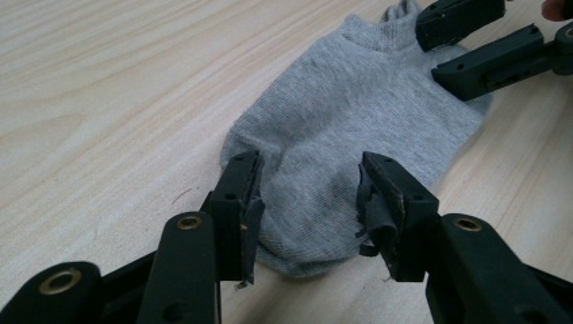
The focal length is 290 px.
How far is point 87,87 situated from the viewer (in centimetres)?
13.5

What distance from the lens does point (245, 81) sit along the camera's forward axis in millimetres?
147

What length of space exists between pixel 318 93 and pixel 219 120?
4.7cm

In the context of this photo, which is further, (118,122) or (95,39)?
(95,39)

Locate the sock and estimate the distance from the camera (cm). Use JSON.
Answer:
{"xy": [352, 115], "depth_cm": 12.4}

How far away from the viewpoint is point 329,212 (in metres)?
0.098

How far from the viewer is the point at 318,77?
4.87 inches

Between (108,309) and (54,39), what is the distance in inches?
5.98

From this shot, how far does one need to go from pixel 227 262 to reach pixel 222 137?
7.2 centimetres

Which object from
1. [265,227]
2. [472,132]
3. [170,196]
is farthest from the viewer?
[472,132]

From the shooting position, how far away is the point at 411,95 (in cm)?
14.1

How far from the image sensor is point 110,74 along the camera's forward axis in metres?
0.140

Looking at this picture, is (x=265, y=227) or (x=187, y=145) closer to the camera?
(x=265, y=227)

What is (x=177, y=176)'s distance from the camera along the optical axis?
4.72 inches

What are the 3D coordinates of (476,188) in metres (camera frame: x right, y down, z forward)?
(0.087, 0.012, 0.133)

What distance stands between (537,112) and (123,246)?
0.696 feet

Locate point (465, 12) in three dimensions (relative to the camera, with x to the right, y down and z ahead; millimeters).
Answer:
(91, -76, 148)

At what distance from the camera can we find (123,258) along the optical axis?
0.339 ft
